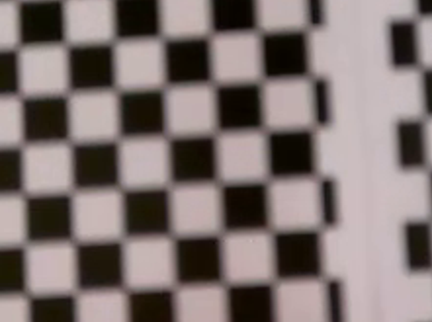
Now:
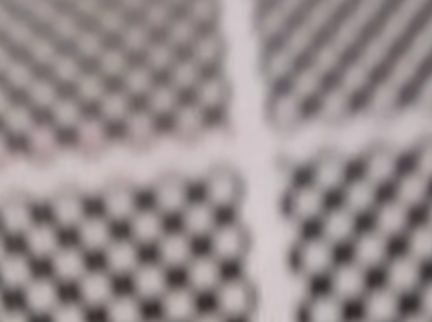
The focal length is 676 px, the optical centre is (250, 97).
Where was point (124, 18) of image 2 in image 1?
out of view
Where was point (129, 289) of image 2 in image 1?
out of view
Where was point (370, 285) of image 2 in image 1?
out of view
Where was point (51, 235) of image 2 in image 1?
out of view
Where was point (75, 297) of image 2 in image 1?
out of view
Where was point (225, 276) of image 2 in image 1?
out of view
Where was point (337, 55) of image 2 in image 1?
out of view
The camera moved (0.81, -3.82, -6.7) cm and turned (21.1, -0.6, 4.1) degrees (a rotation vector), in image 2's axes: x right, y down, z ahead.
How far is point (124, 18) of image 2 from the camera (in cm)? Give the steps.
In image 1: out of view, so can't triangulate
Depth by eye ≈ 18.7 cm
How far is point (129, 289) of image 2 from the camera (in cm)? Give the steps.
In image 1: out of view, so can't triangulate
Depth by eye ≈ 16.0 cm
